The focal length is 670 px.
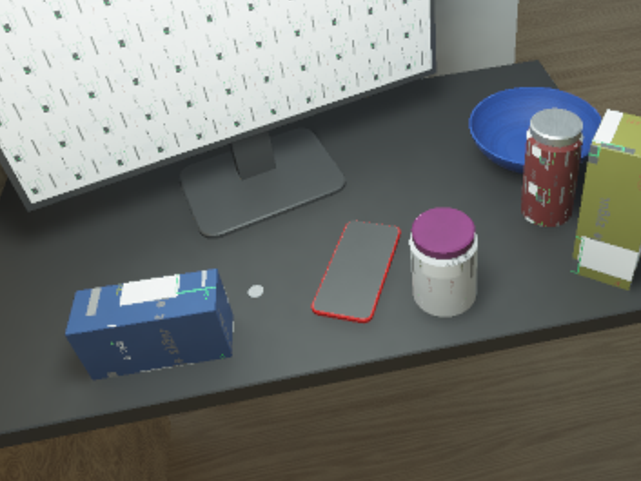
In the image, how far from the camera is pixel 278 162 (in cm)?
102.0

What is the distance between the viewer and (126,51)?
0.80 m

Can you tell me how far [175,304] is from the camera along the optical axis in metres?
0.75

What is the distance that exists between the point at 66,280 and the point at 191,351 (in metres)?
0.24

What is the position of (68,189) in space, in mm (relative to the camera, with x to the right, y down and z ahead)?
(-323, -67, 891)

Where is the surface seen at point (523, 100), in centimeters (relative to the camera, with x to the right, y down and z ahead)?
(31.5, -21.6, 100.9)

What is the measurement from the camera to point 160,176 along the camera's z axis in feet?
3.44

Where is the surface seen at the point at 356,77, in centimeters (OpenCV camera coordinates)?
(5.2, -23.4, 94.6)

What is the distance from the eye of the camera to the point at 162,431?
174.0 cm

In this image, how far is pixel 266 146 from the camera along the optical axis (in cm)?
97.7

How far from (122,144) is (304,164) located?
0.26 metres

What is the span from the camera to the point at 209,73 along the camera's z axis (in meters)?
0.86

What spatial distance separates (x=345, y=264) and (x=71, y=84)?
39.3cm

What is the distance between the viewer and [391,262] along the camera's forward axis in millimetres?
860

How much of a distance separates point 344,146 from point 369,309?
1.077 feet

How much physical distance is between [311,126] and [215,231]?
0.27 m

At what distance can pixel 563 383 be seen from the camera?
68.04 inches
